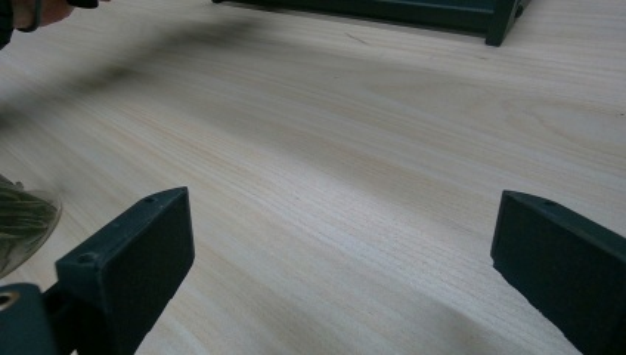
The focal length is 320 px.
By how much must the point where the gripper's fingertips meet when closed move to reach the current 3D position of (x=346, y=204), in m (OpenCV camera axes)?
(0.007, 0.006, 0.034)

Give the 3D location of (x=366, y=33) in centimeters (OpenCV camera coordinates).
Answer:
(4.3, -11.4, 25.3)

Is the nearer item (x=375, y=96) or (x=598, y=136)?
(x=598, y=136)

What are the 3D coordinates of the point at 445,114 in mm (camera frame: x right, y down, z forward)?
(73, -34, 176)

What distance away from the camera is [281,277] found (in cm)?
12.8

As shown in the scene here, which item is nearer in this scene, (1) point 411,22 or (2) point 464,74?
(2) point 464,74

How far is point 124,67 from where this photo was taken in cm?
28.4

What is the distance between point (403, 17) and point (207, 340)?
0.250m

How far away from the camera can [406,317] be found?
0.363 feet

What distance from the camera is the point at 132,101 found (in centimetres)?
24.0

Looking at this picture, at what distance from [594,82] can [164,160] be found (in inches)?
9.69

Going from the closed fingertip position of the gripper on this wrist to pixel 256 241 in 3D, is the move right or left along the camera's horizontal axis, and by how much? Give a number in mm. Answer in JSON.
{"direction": "left", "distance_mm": 34}

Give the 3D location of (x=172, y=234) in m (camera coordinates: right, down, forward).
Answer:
(-0.033, 0.013, 0.075)

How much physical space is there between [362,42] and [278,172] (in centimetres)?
13.9

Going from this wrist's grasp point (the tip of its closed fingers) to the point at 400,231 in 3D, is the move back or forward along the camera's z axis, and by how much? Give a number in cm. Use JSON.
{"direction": "forward", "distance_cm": 2.1}

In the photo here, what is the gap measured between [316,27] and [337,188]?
0.592 ft

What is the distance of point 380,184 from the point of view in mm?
151

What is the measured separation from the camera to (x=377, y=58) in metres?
0.226

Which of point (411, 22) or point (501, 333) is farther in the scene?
point (411, 22)

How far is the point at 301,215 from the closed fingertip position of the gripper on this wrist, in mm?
38

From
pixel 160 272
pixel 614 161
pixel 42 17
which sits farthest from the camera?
pixel 42 17

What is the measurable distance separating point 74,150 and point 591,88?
12.26 inches

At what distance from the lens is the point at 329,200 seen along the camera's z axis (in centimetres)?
15.0

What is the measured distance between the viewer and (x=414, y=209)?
13.9 centimetres

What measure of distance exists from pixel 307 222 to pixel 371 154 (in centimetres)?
5.0

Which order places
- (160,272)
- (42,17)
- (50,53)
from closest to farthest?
(160,272) < (42,17) < (50,53)

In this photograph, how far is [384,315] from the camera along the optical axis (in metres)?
0.112
